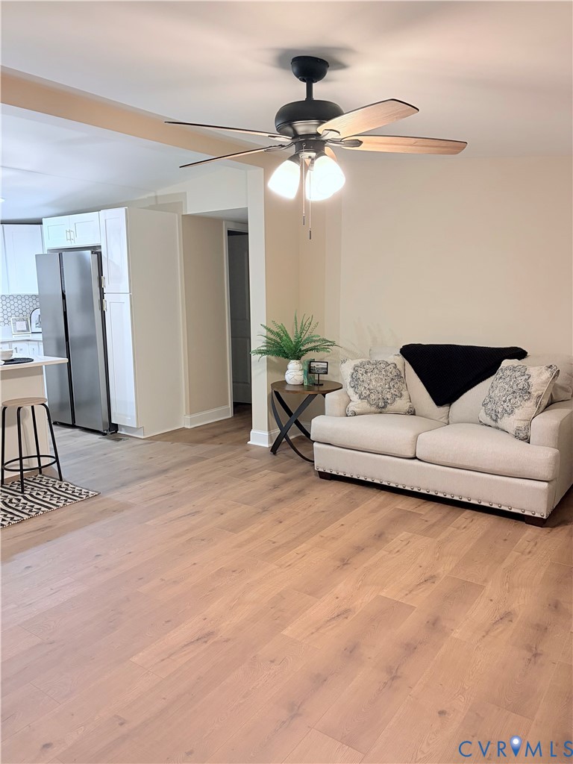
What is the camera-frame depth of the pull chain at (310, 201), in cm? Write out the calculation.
Opposite edges: (309, 162), (310, 240)
Physical span parallel to the image plane ~ 32.9 cm
Apparent span = sqrt((310 - 309)**2 + (240 - 162)**2) = 78 px
Focal length ~ 570 px
Distance from the camera = focal length * physical span / apparent span = 570 * 32.9 / 78 = 240.4 cm
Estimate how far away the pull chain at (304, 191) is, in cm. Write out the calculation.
Opposite edges: (303, 158), (303, 225)
Physical span parallel to the image plane ~ 28.0 cm
Apparent span = 225 - 158 = 67 px
Distance from the camera = focal length * physical span / apparent span = 570 * 28.0 / 67 = 238.2 cm
